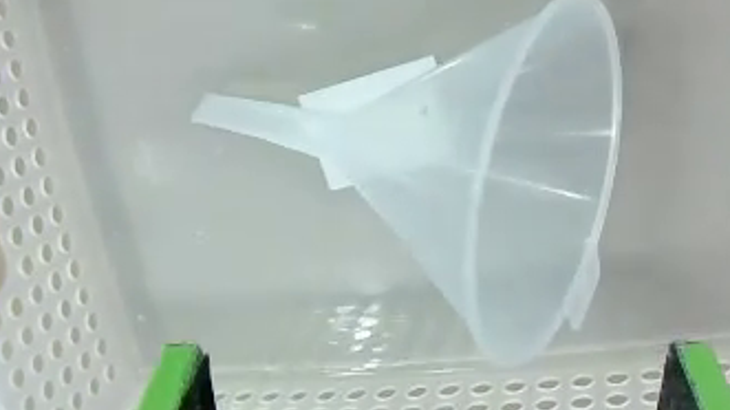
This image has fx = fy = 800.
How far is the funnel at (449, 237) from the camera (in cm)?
29.0
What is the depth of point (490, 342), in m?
0.285
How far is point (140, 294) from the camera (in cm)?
31.6
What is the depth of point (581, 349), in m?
0.279
